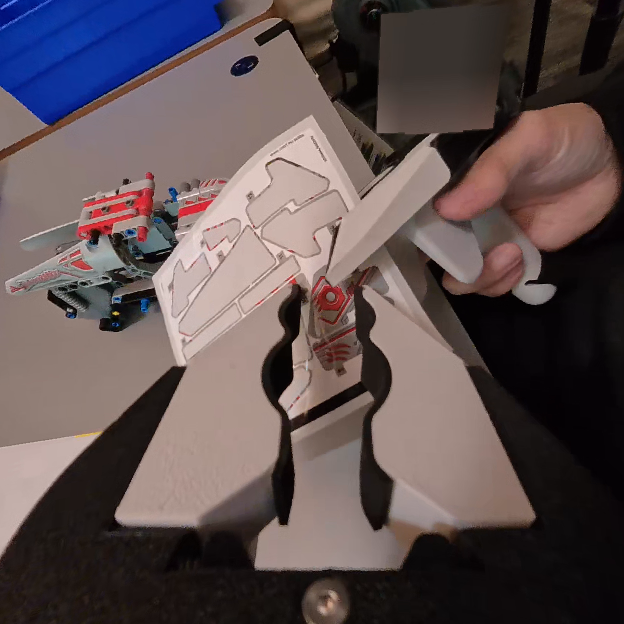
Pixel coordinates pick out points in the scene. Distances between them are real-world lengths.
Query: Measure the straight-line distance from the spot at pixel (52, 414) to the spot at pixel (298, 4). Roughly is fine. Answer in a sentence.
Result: They're about 93 cm apart.
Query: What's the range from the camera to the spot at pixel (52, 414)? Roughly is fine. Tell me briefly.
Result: Approximately 31 cm.
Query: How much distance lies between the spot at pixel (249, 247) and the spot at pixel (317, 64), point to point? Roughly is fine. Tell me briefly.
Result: Close to 96 cm.
